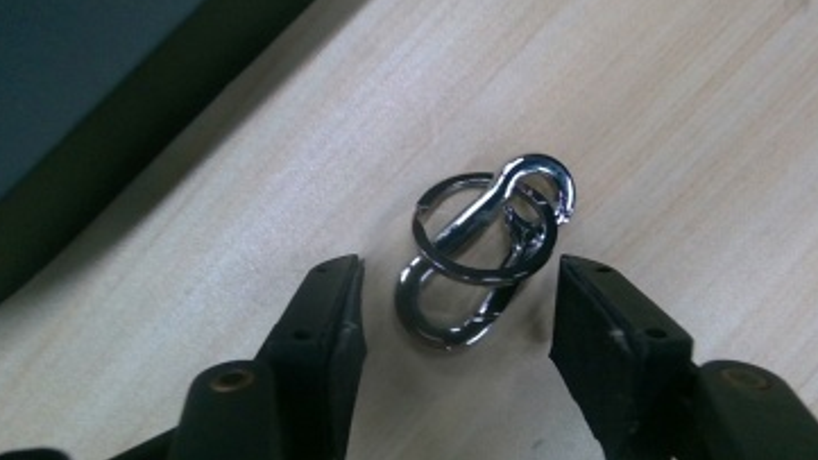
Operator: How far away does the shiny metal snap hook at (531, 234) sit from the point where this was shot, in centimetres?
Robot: 11.3 centimetres or so.
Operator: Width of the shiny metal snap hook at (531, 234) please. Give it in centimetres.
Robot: Maybe 3.0 centimetres.
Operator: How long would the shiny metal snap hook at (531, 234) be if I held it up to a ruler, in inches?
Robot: 2.0 inches end to end.
